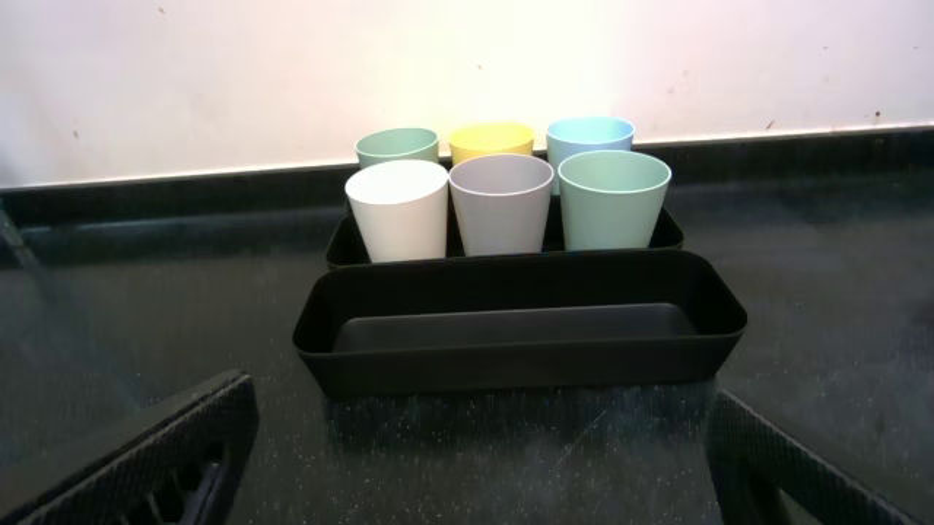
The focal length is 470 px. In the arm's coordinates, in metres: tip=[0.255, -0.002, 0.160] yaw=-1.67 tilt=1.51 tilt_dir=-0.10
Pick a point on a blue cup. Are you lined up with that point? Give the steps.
Blue cup: pixel (569, 140)
Where the gripper would land, going straight down: below the picture
Gap right in the picture ≈ 0.070 m
Gap up in the picture ≈ 0.323 m
Picture right, in the arm's axes = (cos(yaw), sin(yaw)) = (cos(-1.67), sin(-1.67)) = (-0.099, -0.995)
Picture up, in the arm's axes = (-sin(yaw), cos(yaw)) = (0.995, -0.099)
Move = gap right × picture right + gap up × picture up = 0.070 × (-0.099, -0.995) + 0.323 × (0.995, -0.099) = (0.314, -0.102) m
Goal = tip + move = (0.255, -0.002) + (0.314, -0.102) = (0.569, -0.104) m
Distance to move = √(0.314² + (-0.102)²) = 0.330 m
Lined up (within 0.02 m)? 0.330 ≥ 0.02, so no
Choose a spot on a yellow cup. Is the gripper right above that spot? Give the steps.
Yellow cup: pixel (507, 136)
Where the gripper would land, going straight down: below the picture
Gap right in the picture ≈ 0.021 m
Gap up in the picture ≈ 0.368 m
Picture right, in the arm's axes = (cos(yaw), sin(yaw)) = (cos(-1.67), sin(-1.67)) = (-0.099, -0.995)
Picture up, in the arm's axes = (-sin(yaw), cos(yaw)) = (0.995, -0.099)
Move = gap right × picture right + gap up × picture up = 0.021 × (-0.099, -0.995) + 0.368 × (0.995, -0.099) = (0.364, -0.057) m
Goal = tip + move = (0.255, -0.002) + (0.364, -0.057) = (0.619, -0.059) m
Distance to move = √(0.364² + (-0.057)²) = 0.368 m
Lined up (within 0.02 m)? 0.368 ≥ 0.02, so no
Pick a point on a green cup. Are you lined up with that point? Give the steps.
Green cup: pixel (599, 174)
Where the gripper would land, going straight down: below the picture
Gap right in the picture ≈ 0.087 m
Gap up in the picture ≈ 0.284 m
Picture right, in the arm's axes = (cos(yaw), sin(yaw)) = (cos(-1.67), sin(-1.67)) = (-0.099, -0.995)
Picture up, in the arm's axes = (-sin(yaw), cos(yaw)) = (0.995, -0.099)
Move = gap right × picture right + gap up × picture up = 0.087 × (-0.099, -0.995) + 0.284 × (0.995, -0.099) = (0.274, -0.115) m
Goal = tip + move = (0.255, -0.002) + (0.274, -0.115) = (0.529, -0.117) m
Distance to move = √(0.274² + (-0.115)²) = 0.297 m
Lined up (within 0.02 m)? 0.297 ≥ 0.02, so no
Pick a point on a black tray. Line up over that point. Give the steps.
Black tray: pixel (594, 318)
Where the gripper would land, going straight down: below the picture
Gap right in the picture ≈ 0.075 m
Gap up in the picture ≈ 0.206 m
Picture right, in the arm's axes = (cos(yaw), sin(yaw)) = (cos(-1.67), sin(-1.67)) = (-0.099, -0.995)
Picture up, in the arm's axes = (-sin(yaw), cos(yaw)) = (0.995, -0.099)
Move = gap right × picture right + gap up × picture up = 0.075 × (-0.099, -0.995) + 0.206 × (0.995, -0.099) = (0.198, -0.095) m
Goal = tip + move = (0.255, -0.002) + (0.198, -0.095) = (0.453, -0.097) m
Distance to move = √(0.198² + (-0.095)²) = 0.220 m
Already lined up (within 0.02 m)? 0.220 ≥ 0.02, so no
